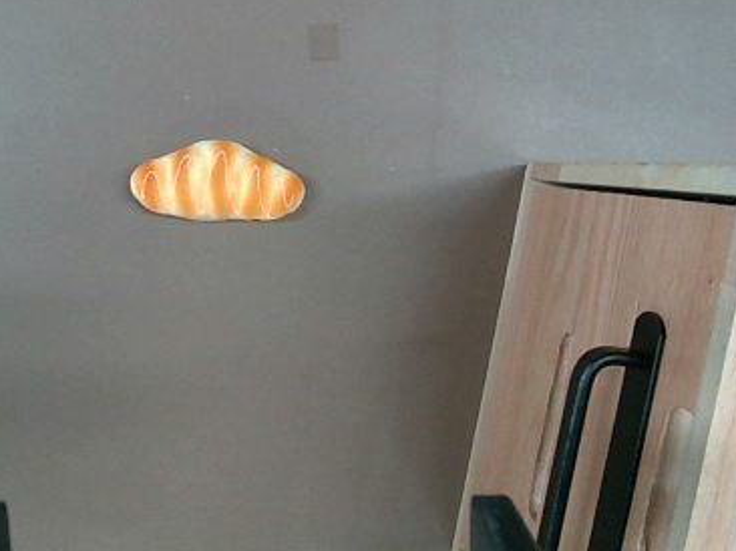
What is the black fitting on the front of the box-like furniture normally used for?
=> Pulling it open
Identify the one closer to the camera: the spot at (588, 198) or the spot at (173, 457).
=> spot at (588, 198)
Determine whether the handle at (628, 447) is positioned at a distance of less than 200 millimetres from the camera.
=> No.
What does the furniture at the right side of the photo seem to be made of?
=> Wood
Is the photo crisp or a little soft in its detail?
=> It is a little soft, with slightly blurred fine detail.
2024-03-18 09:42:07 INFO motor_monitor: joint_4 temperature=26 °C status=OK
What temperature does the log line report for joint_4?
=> 26 °C
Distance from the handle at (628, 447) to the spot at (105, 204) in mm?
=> 429
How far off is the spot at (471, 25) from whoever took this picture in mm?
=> 629
